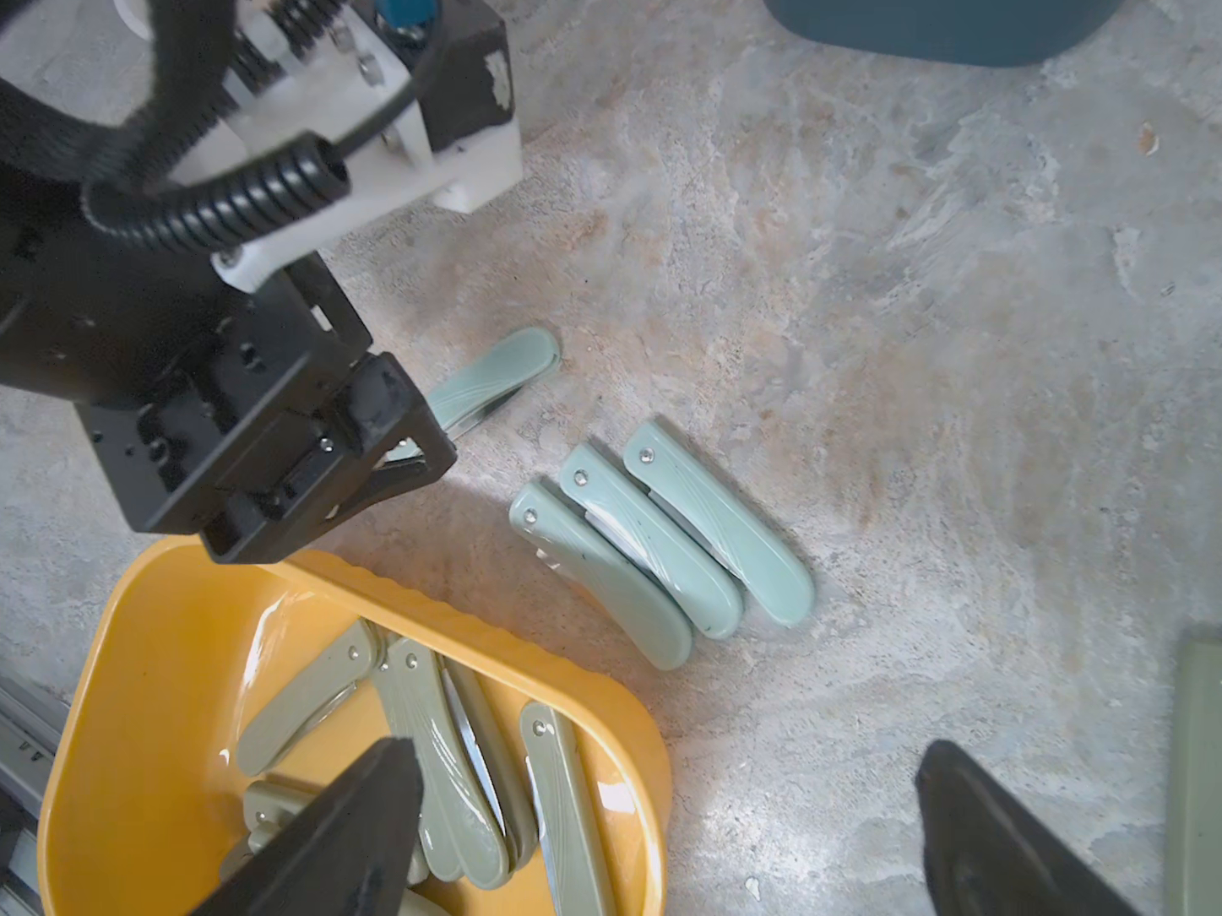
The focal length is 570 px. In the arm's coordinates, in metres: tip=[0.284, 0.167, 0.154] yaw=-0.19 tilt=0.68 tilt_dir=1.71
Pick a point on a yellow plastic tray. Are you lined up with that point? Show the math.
Yellow plastic tray: at (209, 632)
Spot straight below the gripper: (754, 629)
Error right in the image ≈ -0.252 m
Error up in the image ≈ -0.009 m
Image right, in the arm's axes = (cos(yaw), sin(yaw)) = (cos(-0.19), sin(-0.19)) = (0.982, -0.189)
Image up, in the arm's axes = (-sin(yaw), cos(yaw)) = (0.189, 0.982)
Move = error right * image right + error up * image up = -0.252 * (0.982, -0.189) + (-0.009) * (0.189, 0.982) = (-0.249, 0.039) m
Target = tip + move = (0.284, 0.167) + (-0.249, 0.039) = (0.035, 0.206) m
Length of the move = sqrt((-0.249)^2 + 0.039^2) = 0.252 m
Lined up (within 0.02 m)? 0.252 >= 0.02, so no
